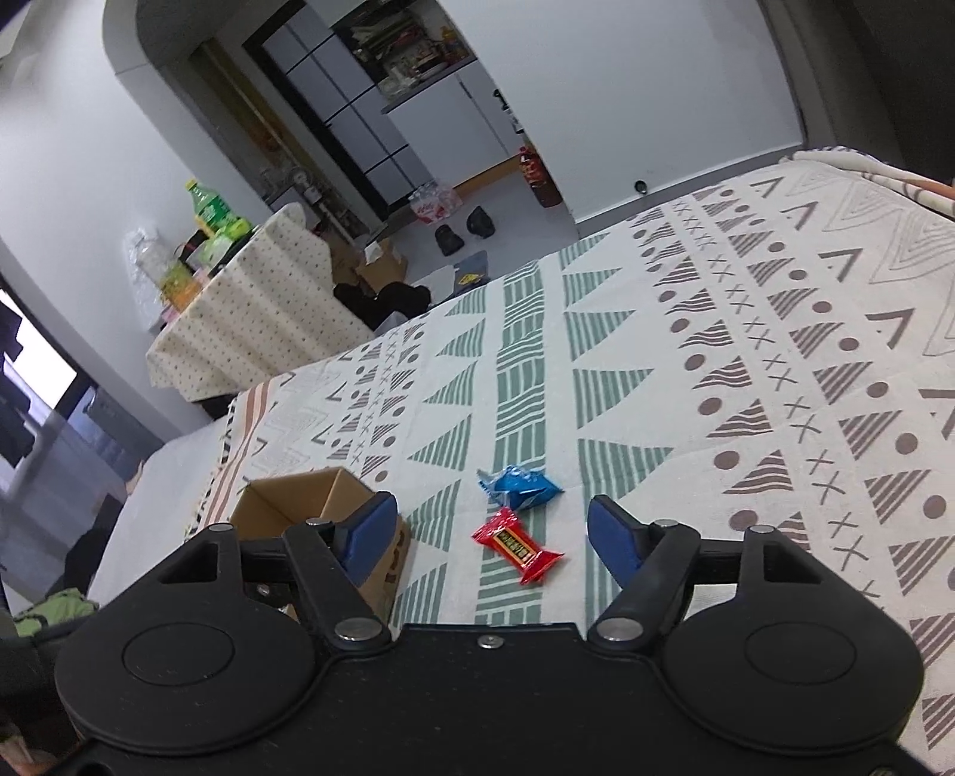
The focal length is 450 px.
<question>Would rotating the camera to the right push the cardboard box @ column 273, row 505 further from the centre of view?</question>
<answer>Yes.</answer>
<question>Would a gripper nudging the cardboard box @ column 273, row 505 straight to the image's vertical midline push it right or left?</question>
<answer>Right.</answer>
